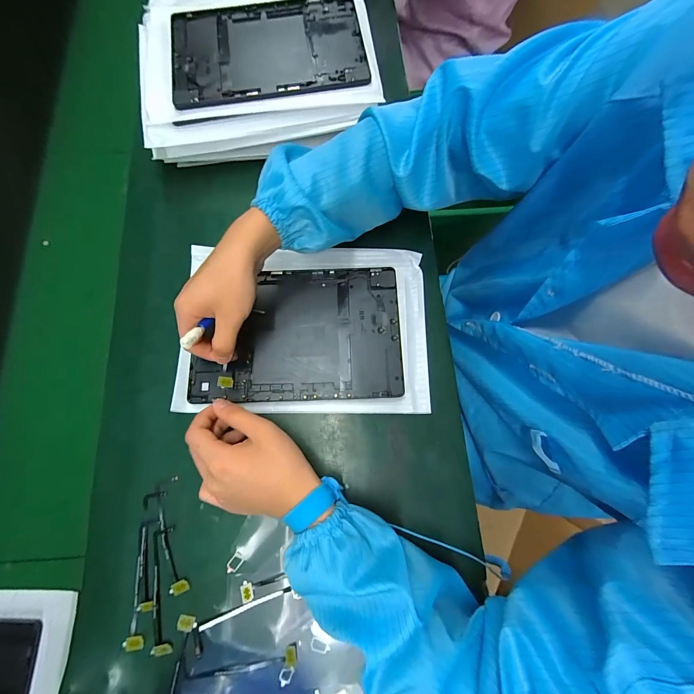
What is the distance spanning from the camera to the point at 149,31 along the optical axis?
407 mm

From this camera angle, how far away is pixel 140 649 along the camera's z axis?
285mm

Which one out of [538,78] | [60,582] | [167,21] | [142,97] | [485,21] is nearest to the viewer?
[538,78]

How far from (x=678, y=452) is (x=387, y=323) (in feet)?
0.824

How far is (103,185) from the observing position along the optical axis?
0.438 m

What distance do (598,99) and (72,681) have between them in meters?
0.619

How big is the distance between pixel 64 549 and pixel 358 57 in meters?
0.638

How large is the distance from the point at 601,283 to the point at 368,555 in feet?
0.925

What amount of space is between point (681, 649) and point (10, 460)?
58.0 cm

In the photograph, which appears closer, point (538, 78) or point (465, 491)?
point (538, 78)

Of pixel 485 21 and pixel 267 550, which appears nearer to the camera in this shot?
pixel 267 550

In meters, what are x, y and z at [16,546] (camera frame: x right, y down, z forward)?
(-0.335, 0.203, 0.318)

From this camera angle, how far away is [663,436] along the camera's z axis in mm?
175

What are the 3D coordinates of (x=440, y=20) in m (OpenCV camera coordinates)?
(0.177, -0.621, 0.597)

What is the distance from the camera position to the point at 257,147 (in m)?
0.389

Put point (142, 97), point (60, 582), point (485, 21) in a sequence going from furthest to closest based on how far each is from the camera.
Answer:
point (485, 21), point (142, 97), point (60, 582)

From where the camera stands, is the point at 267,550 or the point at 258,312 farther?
the point at 258,312

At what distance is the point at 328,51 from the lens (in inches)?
15.46

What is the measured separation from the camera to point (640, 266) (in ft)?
0.718

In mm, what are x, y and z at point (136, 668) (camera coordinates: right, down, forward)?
(-189, 289, 281)

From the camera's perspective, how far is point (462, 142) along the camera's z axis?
0.297m

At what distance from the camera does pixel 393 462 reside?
0.332m

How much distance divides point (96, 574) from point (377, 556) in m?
0.271
